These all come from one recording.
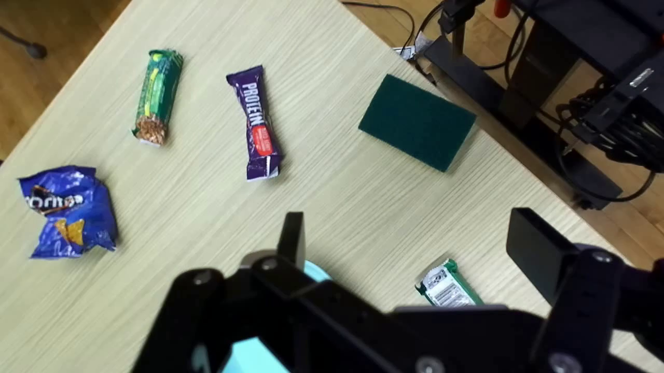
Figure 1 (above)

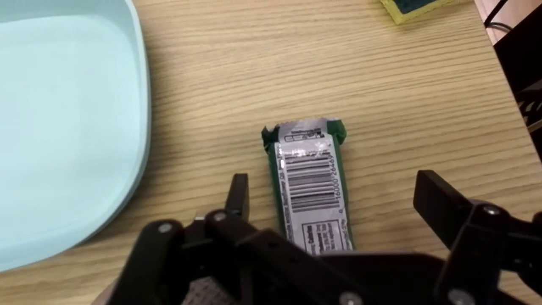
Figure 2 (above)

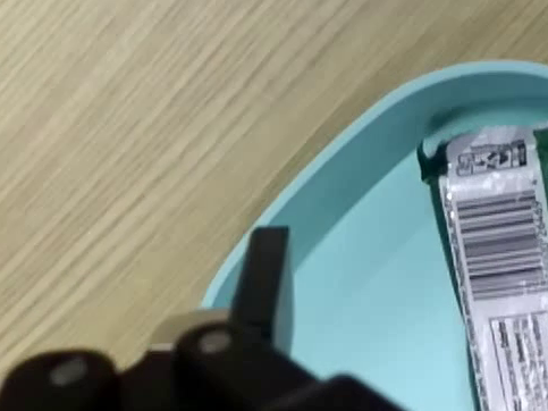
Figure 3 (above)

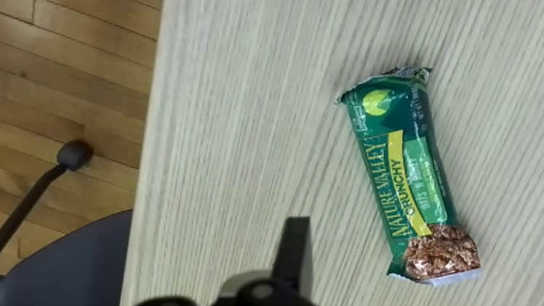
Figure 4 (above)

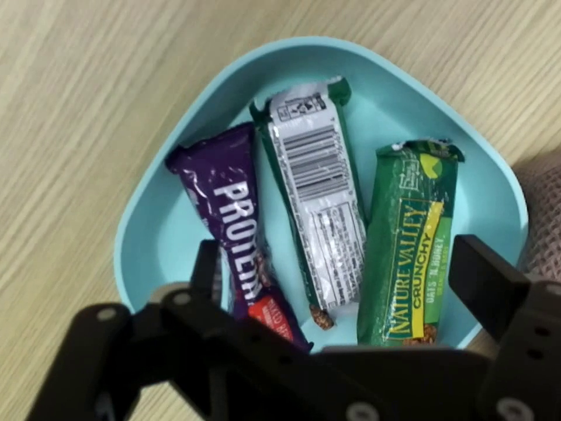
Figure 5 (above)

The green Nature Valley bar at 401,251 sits 0.202 m from the camera.
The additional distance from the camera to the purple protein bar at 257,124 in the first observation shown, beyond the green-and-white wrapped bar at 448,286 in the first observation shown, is 0.072 m.
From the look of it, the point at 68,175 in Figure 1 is 0.522 m from the camera.
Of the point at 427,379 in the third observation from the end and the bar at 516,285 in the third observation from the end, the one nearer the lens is the bar at 516,285 in the third observation from the end.
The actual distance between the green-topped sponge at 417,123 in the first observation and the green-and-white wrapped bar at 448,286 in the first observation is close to 0.173 m.
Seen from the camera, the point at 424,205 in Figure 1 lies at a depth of 0.418 m.
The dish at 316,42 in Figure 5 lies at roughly 0.188 m from the camera.
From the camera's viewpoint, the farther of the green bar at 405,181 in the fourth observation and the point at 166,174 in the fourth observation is the point at 166,174 in the fourth observation.
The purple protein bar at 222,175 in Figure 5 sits 0.202 m from the camera.
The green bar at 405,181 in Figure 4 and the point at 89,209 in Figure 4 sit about 1.128 m from each other.
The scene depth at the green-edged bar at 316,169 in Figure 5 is 0.204 m.
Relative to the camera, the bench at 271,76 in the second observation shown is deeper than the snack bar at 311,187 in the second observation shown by 0.043 m.
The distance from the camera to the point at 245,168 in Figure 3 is 0.309 m.
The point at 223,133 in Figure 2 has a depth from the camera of 0.198 m.
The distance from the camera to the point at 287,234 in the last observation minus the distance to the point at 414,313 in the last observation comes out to 0.034 m.
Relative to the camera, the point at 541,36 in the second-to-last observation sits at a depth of 0.262 m.
